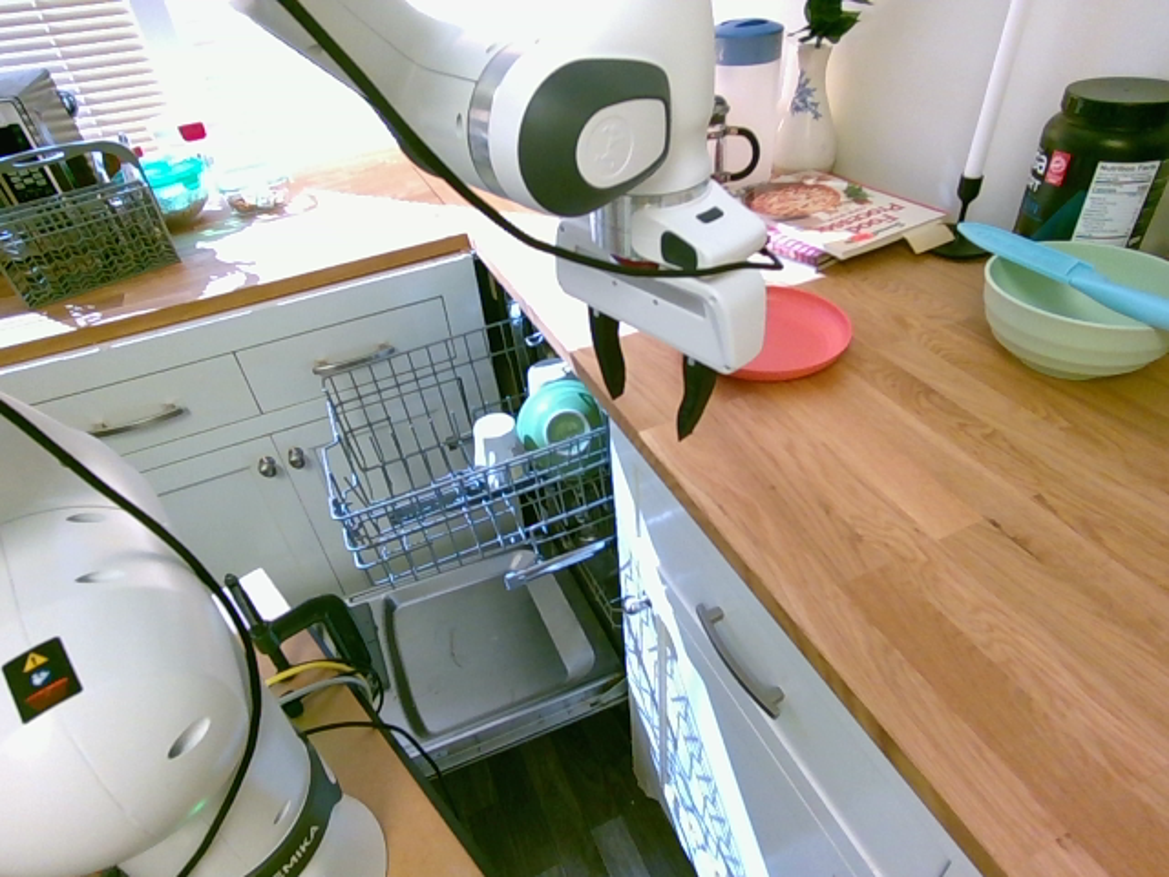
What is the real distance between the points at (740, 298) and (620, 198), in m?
0.119
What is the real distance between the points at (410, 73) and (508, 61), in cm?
7.0
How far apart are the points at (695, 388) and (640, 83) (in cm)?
24.5
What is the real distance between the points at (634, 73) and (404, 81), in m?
0.143
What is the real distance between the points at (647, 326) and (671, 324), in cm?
2.8
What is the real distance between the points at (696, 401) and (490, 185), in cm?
24.7
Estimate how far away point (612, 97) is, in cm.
38.6
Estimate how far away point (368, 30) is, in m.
0.398
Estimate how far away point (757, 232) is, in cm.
49.0
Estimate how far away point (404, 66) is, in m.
0.428
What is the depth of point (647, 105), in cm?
40.4
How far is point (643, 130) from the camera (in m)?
0.411
